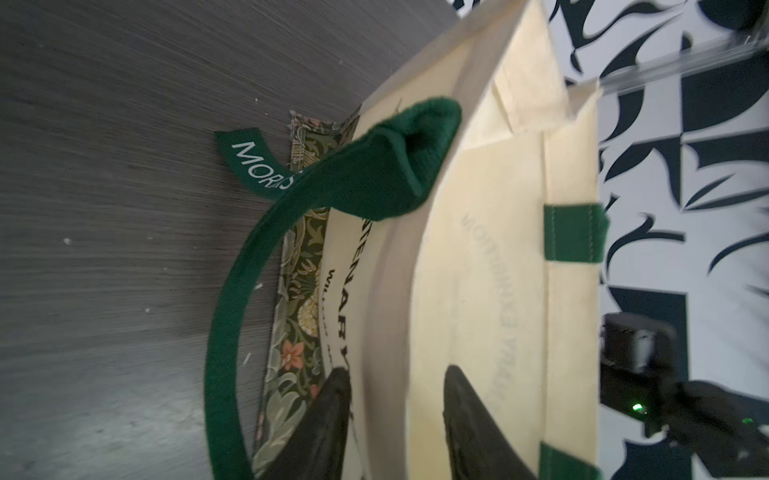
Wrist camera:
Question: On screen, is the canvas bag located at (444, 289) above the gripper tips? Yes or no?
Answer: Yes.

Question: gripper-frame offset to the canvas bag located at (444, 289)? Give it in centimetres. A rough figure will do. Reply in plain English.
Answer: You'd move 5 cm right, 5 cm down and 11 cm forward.

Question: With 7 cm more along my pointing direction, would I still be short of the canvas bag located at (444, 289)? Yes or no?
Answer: Yes

